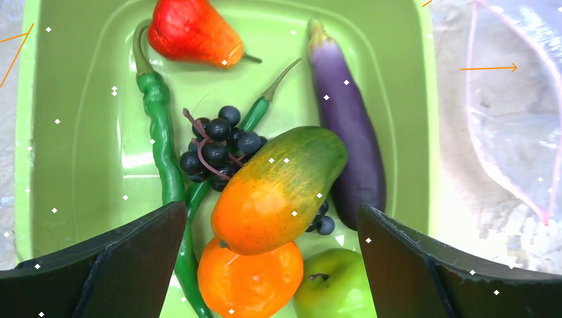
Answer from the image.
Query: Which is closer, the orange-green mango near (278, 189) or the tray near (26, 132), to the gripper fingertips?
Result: orange-green mango
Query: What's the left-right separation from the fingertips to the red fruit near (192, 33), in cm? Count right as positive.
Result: -6
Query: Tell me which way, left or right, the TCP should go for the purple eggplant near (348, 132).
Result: right
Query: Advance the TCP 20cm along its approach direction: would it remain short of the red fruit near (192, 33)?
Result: no
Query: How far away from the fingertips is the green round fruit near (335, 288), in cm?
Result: 11
